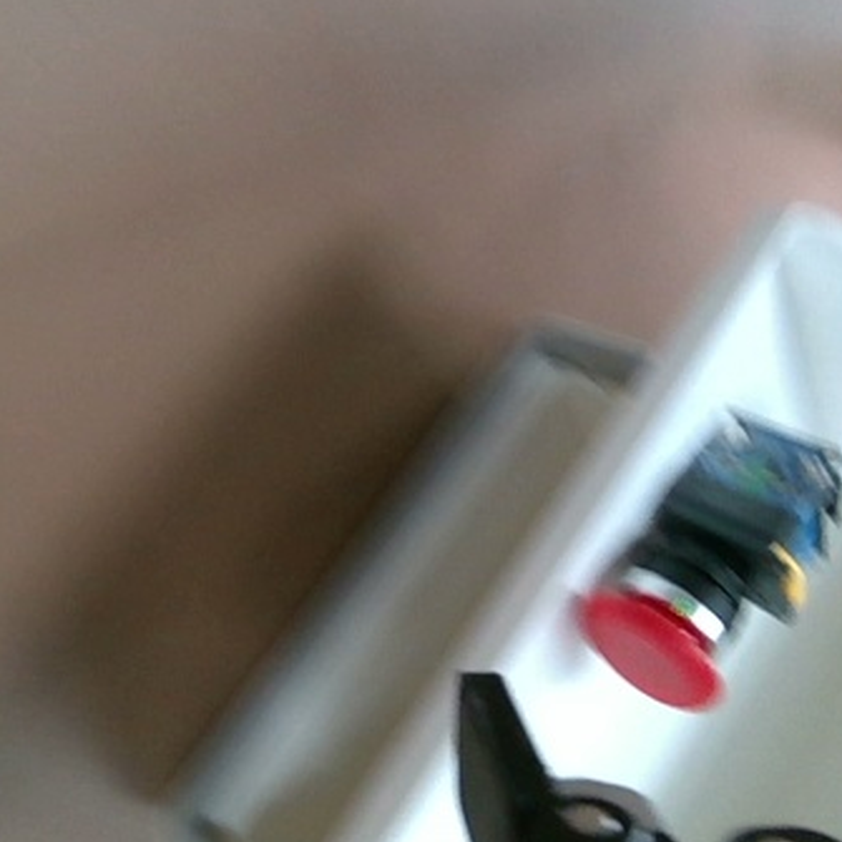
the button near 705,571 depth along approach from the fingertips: 0.175 m.
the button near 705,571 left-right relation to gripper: Right.
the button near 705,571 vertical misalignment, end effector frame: Down: 0.034 m.
